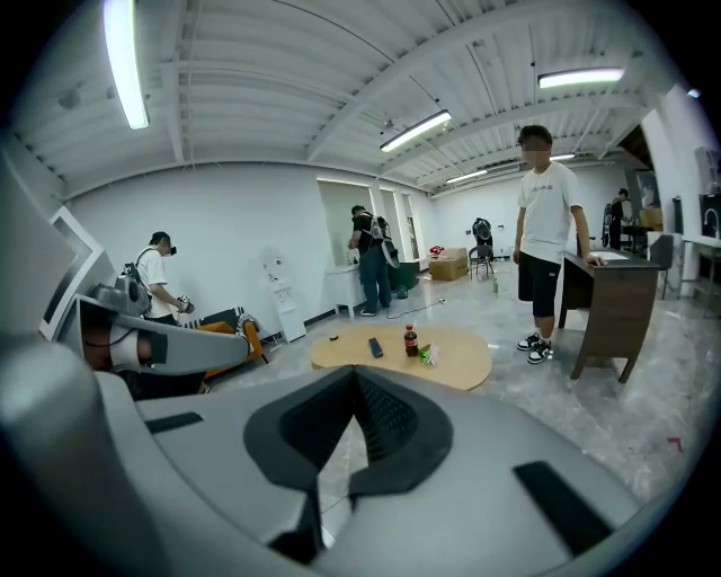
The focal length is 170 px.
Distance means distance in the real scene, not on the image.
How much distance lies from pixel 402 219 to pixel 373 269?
3123 mm

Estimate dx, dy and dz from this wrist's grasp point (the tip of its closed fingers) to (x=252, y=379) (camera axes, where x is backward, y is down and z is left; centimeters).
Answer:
(-136.5, 92.7, 110.5)

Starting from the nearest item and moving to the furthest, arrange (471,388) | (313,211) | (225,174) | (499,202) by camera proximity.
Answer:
(471,388) < (225,174) < (313,211) < (499,202)

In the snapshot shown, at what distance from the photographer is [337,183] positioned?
10.735 feet

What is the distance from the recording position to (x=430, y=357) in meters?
0.694

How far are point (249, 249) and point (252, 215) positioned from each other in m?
0.515

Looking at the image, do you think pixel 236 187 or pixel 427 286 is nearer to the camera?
pixel 236 187

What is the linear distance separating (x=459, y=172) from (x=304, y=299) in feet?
17.053

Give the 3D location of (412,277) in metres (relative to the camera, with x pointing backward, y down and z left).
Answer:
(-3.677, -0.169, -1.186)

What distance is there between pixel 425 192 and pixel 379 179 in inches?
92.27

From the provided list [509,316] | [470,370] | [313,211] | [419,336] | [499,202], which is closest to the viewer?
[470,370]

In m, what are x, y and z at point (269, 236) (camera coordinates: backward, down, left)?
(-2.346, -0.746, 1.357)

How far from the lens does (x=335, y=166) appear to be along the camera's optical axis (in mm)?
2896

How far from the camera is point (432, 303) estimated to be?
259.3cm

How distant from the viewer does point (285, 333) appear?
2178 millimetres

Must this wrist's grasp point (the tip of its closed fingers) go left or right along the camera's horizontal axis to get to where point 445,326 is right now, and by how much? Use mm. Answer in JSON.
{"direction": "right", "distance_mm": 1008}

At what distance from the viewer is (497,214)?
13.687ft

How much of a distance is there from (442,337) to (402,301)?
2160 millimetres

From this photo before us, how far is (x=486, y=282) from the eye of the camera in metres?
2.946

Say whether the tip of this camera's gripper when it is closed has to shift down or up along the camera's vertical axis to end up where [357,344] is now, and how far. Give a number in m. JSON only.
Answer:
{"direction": "down", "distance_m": 0.307}

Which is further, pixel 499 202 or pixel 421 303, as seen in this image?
pixel 499 202

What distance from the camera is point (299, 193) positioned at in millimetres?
2640

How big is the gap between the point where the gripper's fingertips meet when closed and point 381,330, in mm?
1049

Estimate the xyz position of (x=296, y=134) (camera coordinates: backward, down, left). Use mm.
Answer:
(-1979, -2276, 946)

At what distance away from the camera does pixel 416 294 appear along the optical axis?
3.201 meters

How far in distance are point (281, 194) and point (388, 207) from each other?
9.720ft

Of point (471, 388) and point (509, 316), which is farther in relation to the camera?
point (509, 316)
